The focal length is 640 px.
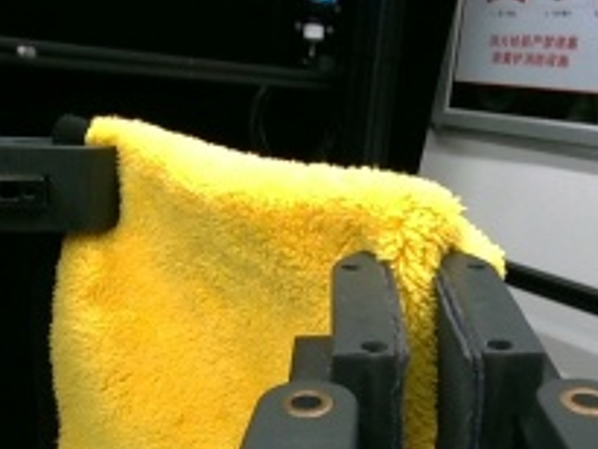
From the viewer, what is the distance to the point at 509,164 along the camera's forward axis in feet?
4.83

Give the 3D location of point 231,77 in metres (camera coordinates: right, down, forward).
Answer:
(-0.128, -0.287, 1.275)

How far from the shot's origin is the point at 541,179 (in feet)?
4.63

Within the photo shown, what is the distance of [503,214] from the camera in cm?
148.9

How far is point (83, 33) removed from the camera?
44.33 inches

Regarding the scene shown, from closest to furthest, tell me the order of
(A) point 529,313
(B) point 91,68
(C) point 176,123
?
(B) point 91,68
(C) point 176,123
(A) point 529,313

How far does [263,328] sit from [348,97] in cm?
133.3

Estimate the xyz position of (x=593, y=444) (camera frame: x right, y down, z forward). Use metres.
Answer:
(0.028, 0.021, 0.057)

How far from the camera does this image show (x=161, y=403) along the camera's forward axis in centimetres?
17.3

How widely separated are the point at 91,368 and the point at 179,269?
0.140 ft

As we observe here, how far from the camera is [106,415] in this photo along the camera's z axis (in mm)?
183

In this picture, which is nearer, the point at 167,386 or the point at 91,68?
the point at 167,386

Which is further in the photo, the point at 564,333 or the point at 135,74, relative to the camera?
the point at 564,333

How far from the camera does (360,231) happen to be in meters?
0.11

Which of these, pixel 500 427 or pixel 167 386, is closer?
pixel 500 427

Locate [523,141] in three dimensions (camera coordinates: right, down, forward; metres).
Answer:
(0.519, -0.192, 1.439)

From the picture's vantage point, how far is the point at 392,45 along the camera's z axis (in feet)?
4.58

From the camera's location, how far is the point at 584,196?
133.3cm

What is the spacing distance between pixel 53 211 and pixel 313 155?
137.5 cm

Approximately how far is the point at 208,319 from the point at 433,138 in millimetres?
1537

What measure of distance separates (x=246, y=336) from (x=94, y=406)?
63 millimetres

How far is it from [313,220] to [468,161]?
4.923 feet

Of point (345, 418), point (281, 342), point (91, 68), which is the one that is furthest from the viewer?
point (91, 68)
